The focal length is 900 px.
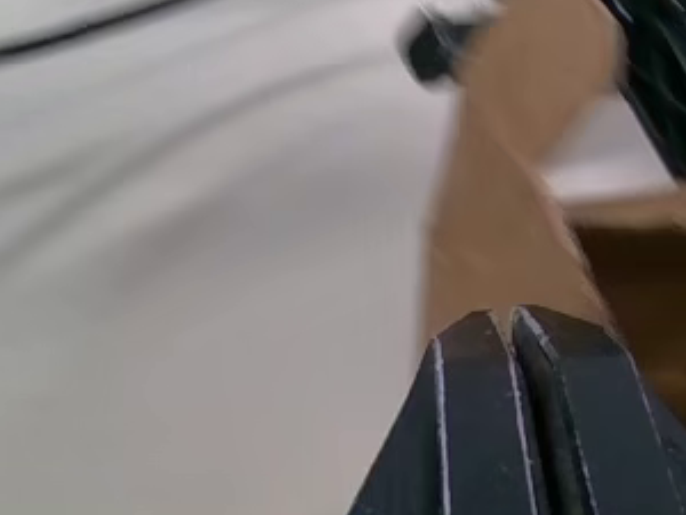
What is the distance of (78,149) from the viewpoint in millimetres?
253

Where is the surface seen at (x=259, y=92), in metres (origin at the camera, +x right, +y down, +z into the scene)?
(-0.023, -0.046, 0.259)

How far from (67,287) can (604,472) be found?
0.600ft

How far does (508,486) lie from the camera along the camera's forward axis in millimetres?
62

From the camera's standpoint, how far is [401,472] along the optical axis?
0.066 meters

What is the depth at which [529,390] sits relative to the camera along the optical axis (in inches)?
2.88

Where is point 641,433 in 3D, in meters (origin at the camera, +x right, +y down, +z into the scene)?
(0.023, 0.013, 0.066)

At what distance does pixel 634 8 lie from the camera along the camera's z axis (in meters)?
0.165

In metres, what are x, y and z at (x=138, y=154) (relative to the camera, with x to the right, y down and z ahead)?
(-0.055, -0.027, 0.250)

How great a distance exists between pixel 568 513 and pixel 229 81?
21.8cm

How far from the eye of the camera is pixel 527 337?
7.8cm

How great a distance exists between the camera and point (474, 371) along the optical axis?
0.073 meters

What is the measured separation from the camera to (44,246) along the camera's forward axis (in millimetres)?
233

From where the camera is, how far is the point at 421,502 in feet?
0.207

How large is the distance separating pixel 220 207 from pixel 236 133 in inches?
1.03
